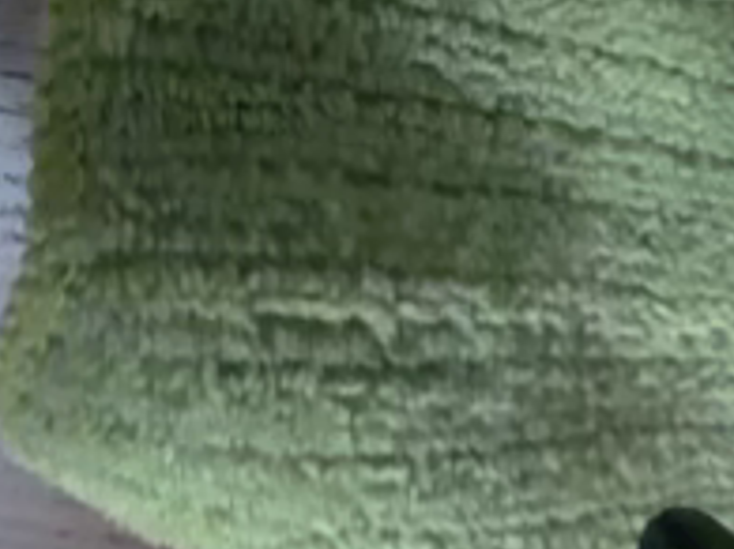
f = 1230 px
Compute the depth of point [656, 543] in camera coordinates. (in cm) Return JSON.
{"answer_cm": 9.5}
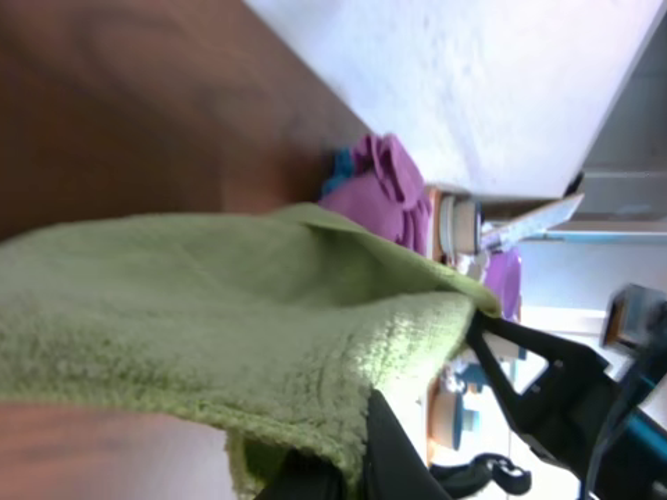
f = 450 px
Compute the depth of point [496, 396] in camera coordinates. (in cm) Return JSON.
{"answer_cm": 27.4}
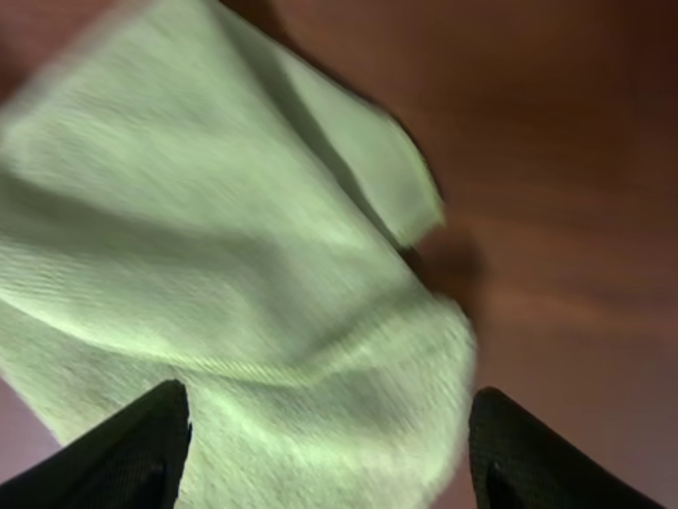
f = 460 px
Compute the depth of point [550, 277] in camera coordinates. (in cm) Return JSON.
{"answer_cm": 19.8}
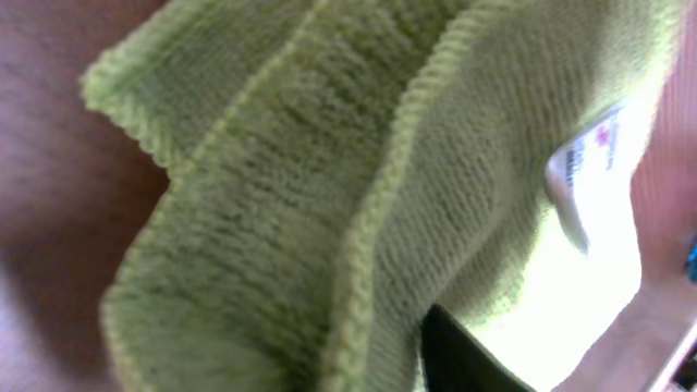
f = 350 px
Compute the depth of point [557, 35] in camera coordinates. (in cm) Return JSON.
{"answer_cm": 11.4}
